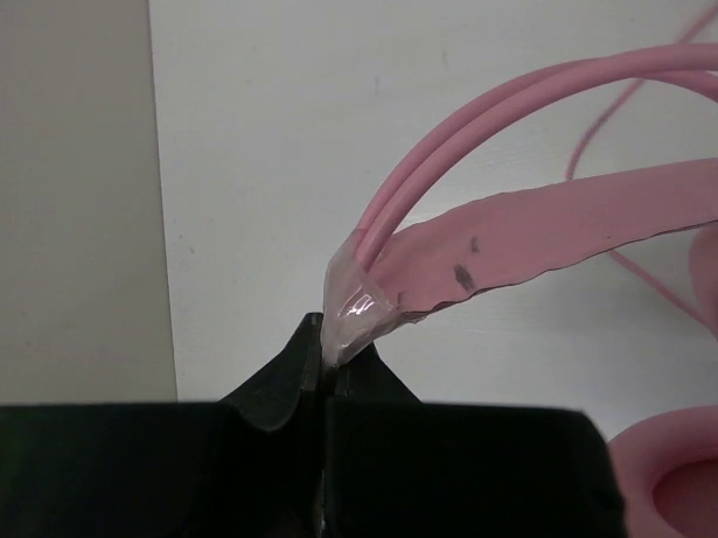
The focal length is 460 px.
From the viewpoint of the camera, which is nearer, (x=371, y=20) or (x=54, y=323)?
(x=371, y=20)

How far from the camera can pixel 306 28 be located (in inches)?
17.52

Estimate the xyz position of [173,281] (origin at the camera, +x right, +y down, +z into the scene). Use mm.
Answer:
(-228, 16, 560)

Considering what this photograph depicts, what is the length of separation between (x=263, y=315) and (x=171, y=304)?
0.149 metres

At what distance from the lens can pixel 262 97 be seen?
0.477m

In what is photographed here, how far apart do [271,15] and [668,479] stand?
492 millimetres

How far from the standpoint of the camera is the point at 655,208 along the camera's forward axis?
0.374 ft

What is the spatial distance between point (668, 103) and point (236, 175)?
39.1 cm

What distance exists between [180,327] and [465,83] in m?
0.420

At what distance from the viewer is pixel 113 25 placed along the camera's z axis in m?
0.530

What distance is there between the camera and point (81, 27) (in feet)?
1.633

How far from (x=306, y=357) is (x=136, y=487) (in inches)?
2.87

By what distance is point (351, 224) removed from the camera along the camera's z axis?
0.431 metres

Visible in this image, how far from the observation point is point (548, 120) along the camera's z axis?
1.123 feet

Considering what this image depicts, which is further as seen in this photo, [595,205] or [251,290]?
[251,290]

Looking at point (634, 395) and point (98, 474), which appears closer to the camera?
point (98, 474)

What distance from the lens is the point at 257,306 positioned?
495 mm

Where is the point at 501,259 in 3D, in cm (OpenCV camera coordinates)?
(3.5, -0.2, 11.2)

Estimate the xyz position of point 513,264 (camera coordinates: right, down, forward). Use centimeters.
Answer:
(3.7, -0.1, 11.1)

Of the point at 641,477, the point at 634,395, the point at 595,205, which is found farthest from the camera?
the point at 634,395

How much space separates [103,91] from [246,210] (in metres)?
0.218

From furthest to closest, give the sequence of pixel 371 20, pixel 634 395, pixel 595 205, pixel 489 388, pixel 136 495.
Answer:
pixel 371 20 → pixel 489 388 → pixel 634 395 → pixel 595 205 → pixel 136 495

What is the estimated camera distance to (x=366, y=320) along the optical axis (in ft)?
0.343
